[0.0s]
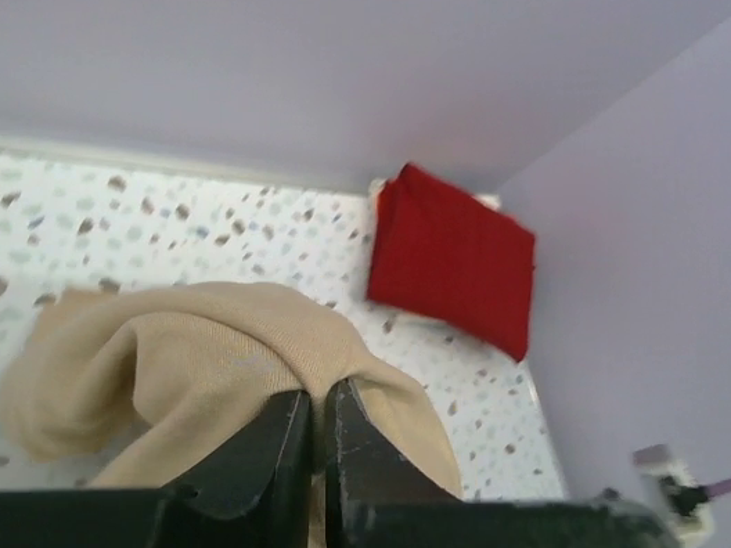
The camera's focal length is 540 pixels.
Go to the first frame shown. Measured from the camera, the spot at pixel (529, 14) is 60.8 cm away.
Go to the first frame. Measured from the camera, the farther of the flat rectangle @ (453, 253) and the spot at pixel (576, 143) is the spot at pixel (576, 143).
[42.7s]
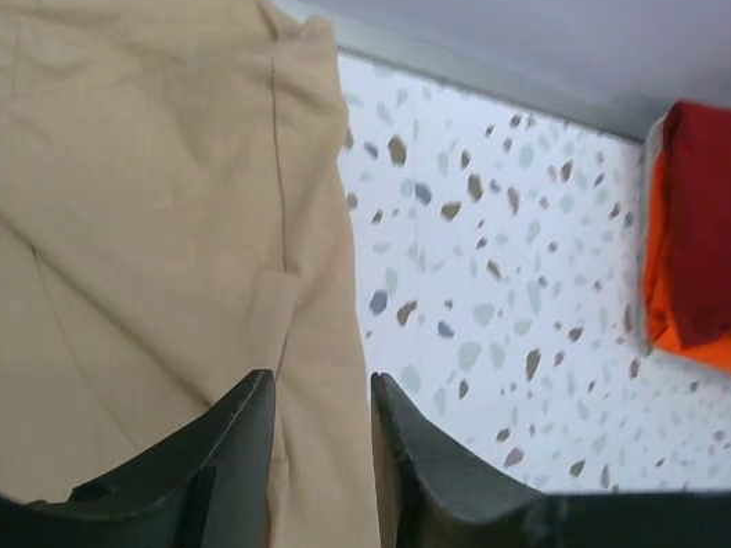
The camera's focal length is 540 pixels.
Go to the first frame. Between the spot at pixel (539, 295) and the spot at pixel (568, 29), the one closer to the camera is the spot at pixel (568, 29).
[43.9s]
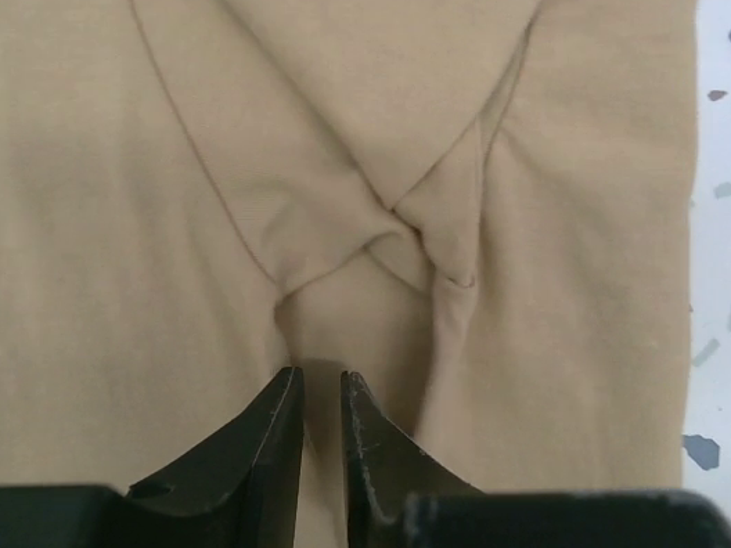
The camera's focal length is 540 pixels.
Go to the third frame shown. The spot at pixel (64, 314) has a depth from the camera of 15.3 cm.
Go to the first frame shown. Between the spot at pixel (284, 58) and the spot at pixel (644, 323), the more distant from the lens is the spot at pixel (644, 323).
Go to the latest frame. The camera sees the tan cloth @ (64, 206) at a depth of 15.1 cm.
